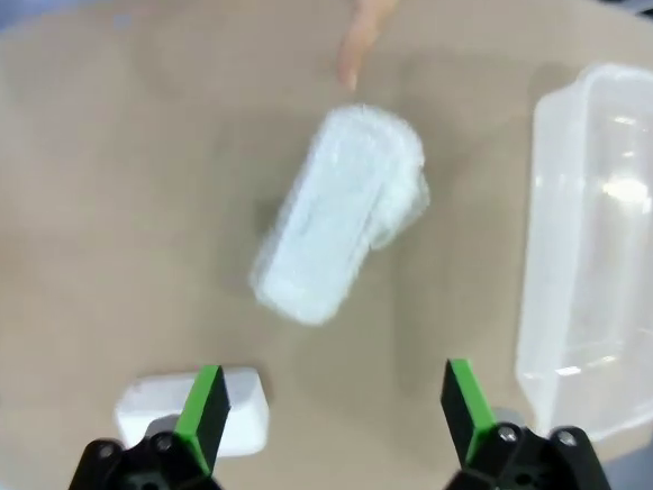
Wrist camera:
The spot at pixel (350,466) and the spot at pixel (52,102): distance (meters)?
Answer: Approximately 0.484 m.
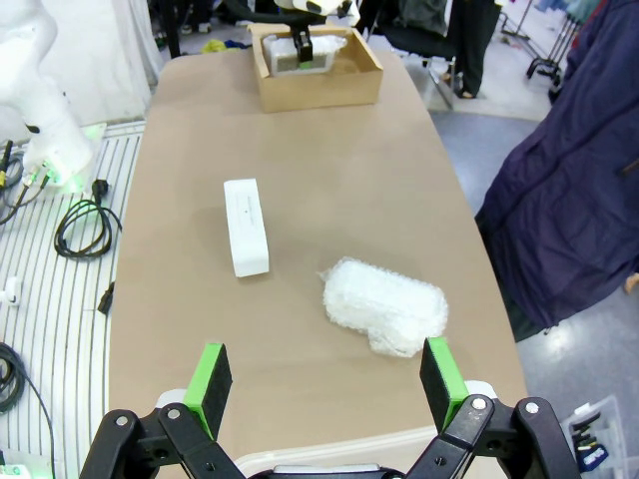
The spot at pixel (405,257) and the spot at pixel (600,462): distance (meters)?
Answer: Approximately 1.583 m.
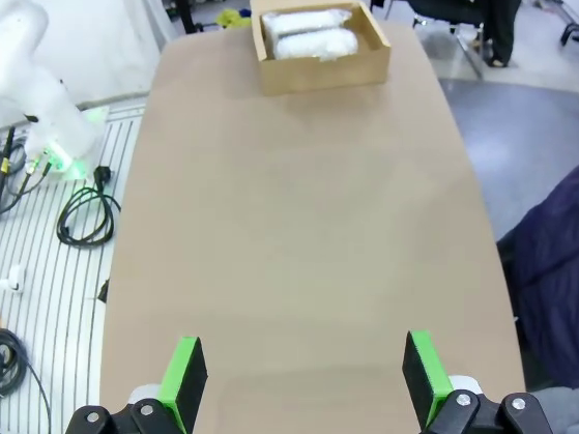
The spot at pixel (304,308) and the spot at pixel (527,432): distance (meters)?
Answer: Approximately 0.431 m.
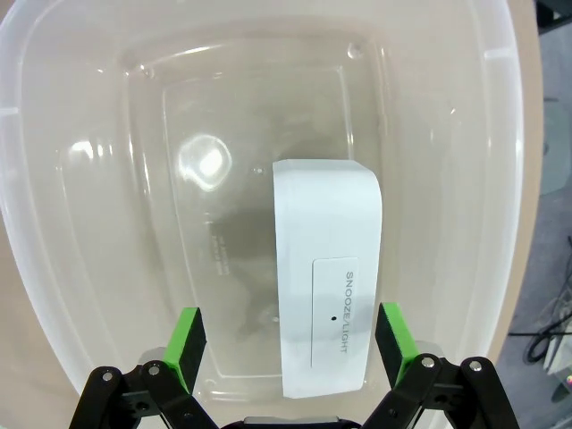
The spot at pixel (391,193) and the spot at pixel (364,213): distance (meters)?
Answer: Approximately 0.080 m.
